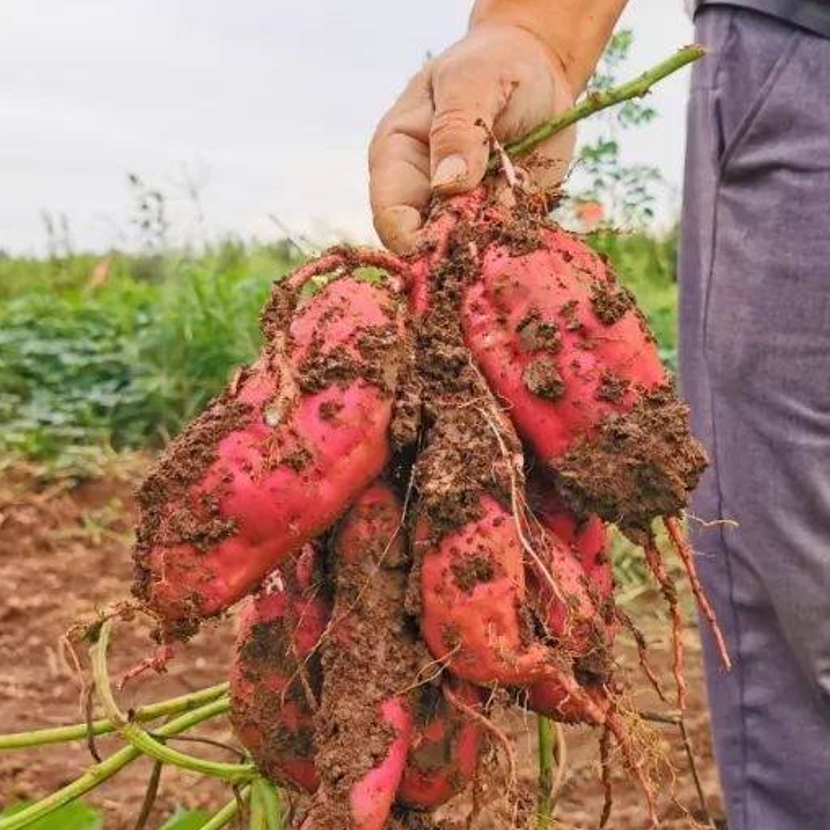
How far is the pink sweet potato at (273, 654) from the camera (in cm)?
100.2
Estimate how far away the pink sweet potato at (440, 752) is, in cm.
98.1
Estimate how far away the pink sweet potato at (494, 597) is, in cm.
94.0
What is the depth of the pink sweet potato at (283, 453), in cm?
94.5
